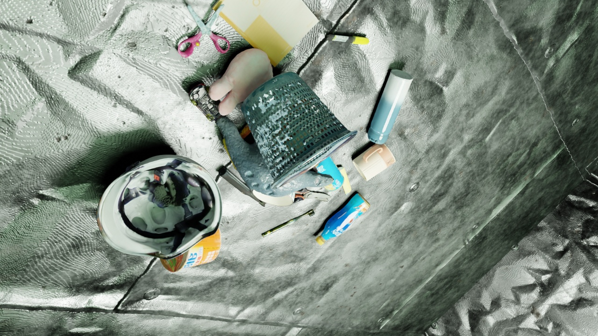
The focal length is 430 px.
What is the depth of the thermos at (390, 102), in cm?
122.1
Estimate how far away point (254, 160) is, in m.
1.02
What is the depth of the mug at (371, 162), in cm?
130.6
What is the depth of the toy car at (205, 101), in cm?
94.3
